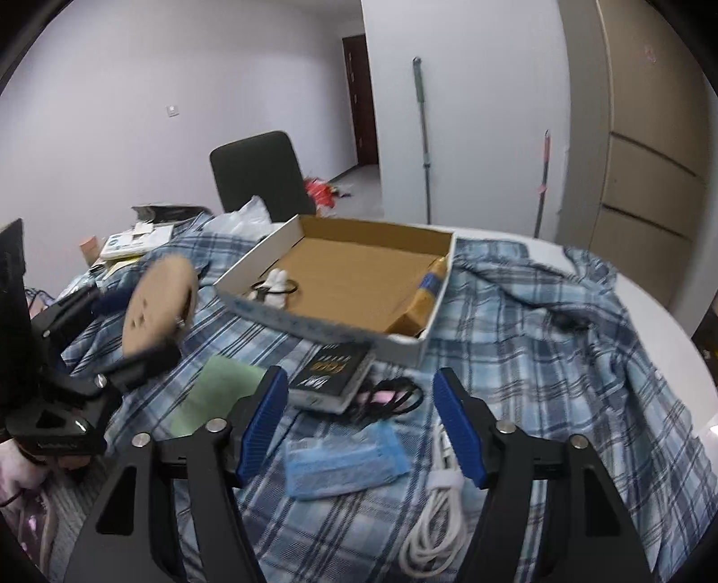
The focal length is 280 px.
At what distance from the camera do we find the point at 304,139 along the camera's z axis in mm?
2607

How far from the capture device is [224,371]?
0.764 feet

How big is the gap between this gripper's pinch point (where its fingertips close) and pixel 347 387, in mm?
60

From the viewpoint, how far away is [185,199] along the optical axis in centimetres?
152.6

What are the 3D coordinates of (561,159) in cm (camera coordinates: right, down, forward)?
(94.6, -65.0, 89.1)

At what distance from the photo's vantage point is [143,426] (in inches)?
7.40

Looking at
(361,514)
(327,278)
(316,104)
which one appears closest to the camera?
(361,514)

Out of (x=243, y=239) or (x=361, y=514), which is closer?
(x=361, y=514)

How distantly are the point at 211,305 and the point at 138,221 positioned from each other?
18.20 inches

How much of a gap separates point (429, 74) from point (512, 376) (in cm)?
131.2

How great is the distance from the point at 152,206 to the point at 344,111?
3.656 m

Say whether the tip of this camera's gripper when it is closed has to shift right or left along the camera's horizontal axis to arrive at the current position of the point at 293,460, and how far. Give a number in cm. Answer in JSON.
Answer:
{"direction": "left", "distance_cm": 4.1}

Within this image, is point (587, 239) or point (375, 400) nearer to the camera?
point (375, 400)

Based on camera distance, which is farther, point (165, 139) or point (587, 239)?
point (165, 139)

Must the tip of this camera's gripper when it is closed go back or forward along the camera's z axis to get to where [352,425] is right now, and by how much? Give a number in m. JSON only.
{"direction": "forward", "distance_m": 0.066}

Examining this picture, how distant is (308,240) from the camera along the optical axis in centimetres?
42.0

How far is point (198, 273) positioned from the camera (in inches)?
13.66

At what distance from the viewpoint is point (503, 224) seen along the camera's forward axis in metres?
1.222

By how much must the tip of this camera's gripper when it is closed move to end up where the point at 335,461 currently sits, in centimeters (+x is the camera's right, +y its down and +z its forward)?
(-1.4, 6.2, 1.7)

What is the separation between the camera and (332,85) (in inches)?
110.01

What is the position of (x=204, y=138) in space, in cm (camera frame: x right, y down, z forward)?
(-109.8, -116.1, 151.2)

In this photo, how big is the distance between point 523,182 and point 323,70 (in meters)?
2.991

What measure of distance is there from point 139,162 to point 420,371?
1.843m

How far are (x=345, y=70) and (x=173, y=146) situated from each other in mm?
3025

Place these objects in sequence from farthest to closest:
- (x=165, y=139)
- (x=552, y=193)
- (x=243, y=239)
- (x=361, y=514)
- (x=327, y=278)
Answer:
(x=165, y=139), (x=552, y=193), (x=243, y=239), (x=327, y=278), (x=361, y=514)

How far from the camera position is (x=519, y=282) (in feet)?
0.902

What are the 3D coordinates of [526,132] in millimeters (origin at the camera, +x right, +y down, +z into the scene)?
(761, -754, 901)
